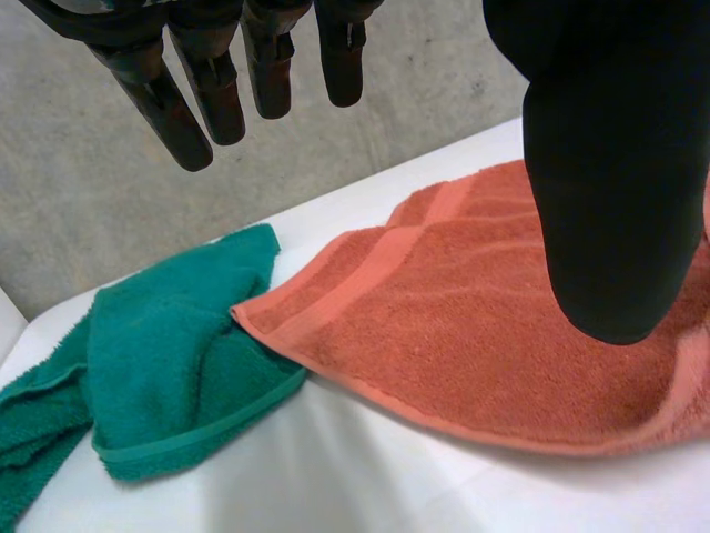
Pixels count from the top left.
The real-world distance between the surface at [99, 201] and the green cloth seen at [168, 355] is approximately 39.3 cm.
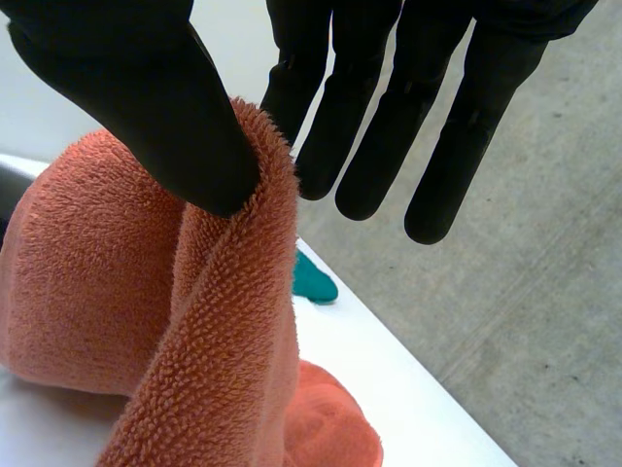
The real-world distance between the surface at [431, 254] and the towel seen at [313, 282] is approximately 23.6 cm.
